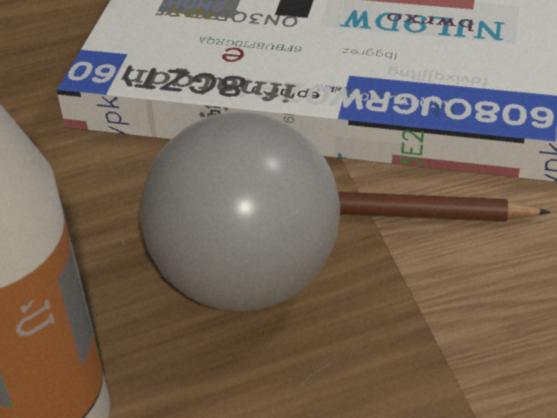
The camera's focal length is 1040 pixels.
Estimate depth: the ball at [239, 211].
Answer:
Roughly 314 mm.
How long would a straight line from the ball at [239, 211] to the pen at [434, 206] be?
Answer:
That's roughly 98 mm.
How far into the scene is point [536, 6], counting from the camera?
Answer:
Point [536, 6] sits about 451 mm away.
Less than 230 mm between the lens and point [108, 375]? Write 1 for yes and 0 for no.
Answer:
0
